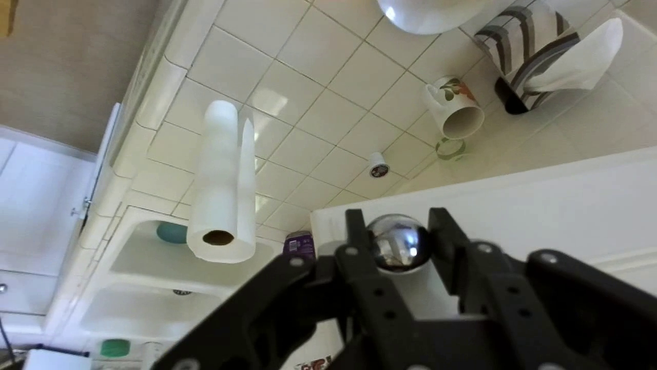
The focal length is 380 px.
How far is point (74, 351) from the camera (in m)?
1.468
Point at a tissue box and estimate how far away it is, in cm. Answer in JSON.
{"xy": [527, 35], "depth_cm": 59.4}
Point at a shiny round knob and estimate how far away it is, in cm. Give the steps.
Position in the image: (400, 251)
Edges: (397, 214), (401, 272)
Size in the image = sqrt((401 - 397)^2 + (272 - 214)^2) = 58 px
Physical size: about 2.7 cm
Distance from the camera = focal length * physical size / size in the image = 380 * 2.7 / 58 = 17.7 cm
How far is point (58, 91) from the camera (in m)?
1.634
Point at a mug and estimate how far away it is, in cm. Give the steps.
Position in the image: (457, 112)
Edges: (438, 79), (469, 135)
Size in the image = sqrt((469 - 438)^2 + (135 - 79)^2) = 64 px
Physical size: about 12.3 cm
Distance from the camera = focal length * physical size / size in the image = 380 * 12.3 / 64 = 73.0 cm
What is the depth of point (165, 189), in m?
0.863
